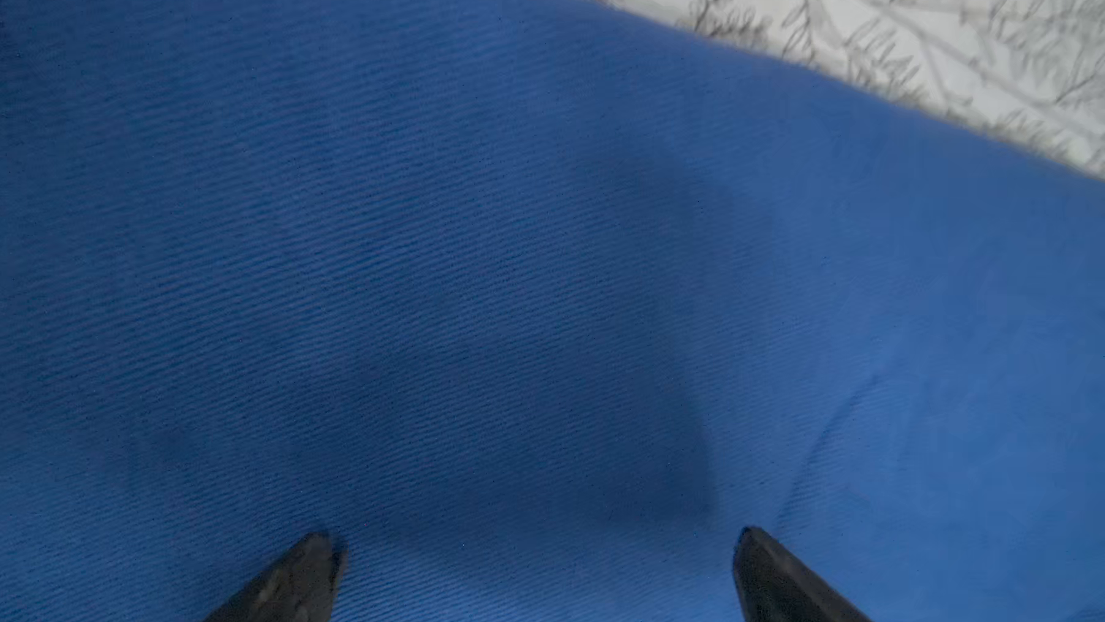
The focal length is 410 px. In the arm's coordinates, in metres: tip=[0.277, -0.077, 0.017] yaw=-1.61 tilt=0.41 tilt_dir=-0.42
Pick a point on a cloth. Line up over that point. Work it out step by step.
Cloth: at (400, 255)
Spot straight below the gripper: (521, 538)
Error right in the image ≈ -0.025 m
Error up in the image ≈ 0.062 m
Image right, in the arm's axes = (cos(yaw), sin(yaw)) = (cos(-1.61), sin(-1.61)) = (-0.039, -0.999)
Image up, in the arm's axes = (-sin(yaw), cos(yaw)) = (0.999, -0.039)
Move = error right × image right + error up × image up = -0.025 × (-0.039, -0.999) + 0.062 × (0.999, -0.039) = (0.063, 0.023) m
Goal = tip + move = (0.277, -0.077) + (0.063, 0.023) = (0.340, -0.054) m
Distance to move = √(0.063² + 0.023²) = 0.067 m
Lined up to begin with (within 0.02 m)? 0.067 ≥ 0.02, so no
